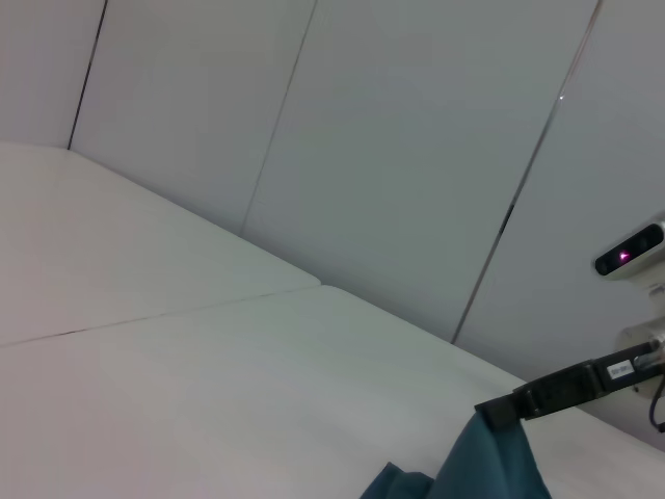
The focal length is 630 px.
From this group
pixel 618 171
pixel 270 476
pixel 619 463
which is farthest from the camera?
pixel 618 171

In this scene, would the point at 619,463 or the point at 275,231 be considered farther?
the point at 275,231

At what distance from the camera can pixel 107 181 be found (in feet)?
3.47

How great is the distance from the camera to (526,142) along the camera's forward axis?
83.3 cm

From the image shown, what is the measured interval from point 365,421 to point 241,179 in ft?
1.90

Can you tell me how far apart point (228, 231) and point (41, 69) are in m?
0.42

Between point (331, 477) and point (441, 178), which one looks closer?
point (331, 477)

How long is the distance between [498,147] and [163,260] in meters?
0.46

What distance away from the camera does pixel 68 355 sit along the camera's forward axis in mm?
493

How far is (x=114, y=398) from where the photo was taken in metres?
0.46

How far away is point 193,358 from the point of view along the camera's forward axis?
56.0cm

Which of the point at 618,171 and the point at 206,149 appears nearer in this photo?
the point at 618,171

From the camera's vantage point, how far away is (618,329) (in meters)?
0.80

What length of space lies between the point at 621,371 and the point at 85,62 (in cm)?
105.1

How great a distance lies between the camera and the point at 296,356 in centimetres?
64.1

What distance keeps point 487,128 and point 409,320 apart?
11.40 inches

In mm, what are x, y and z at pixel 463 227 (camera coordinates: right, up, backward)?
(191, 38, -876)

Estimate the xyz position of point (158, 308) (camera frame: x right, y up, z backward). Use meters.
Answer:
(-0.168, -0.054, -0.637)

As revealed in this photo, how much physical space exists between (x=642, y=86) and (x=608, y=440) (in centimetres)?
41.9

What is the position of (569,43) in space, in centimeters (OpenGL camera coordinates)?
(30.7, 26.6, -80.3)

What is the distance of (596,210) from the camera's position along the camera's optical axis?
0.80 m

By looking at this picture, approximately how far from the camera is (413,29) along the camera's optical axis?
894 mm

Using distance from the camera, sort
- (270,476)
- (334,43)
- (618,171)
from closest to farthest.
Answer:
(270,476) < (618,171) < (334,43)
